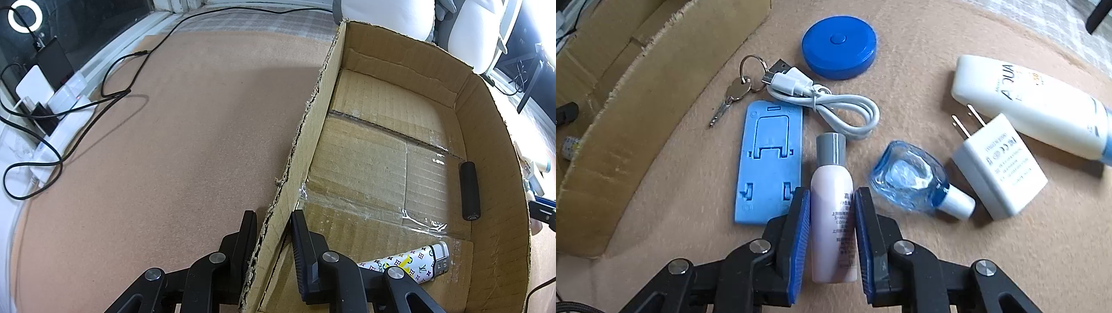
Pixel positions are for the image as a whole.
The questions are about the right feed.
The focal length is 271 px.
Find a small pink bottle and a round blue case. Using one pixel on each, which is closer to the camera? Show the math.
Small pink bottle: at (834, 202), depth: about 11.5 cm
Round blue case: at (839, 45), depth: about 16.9 cm
Compare the depths: 11.5 < 16.9
Answer: small pink bottle
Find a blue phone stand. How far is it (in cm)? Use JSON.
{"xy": [767, 163], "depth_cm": 14.7}
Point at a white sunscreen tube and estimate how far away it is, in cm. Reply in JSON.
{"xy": [1040, 106], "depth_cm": 12.1}
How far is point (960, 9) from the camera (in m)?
0.191
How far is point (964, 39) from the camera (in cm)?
17.7
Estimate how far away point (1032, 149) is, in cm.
13.6
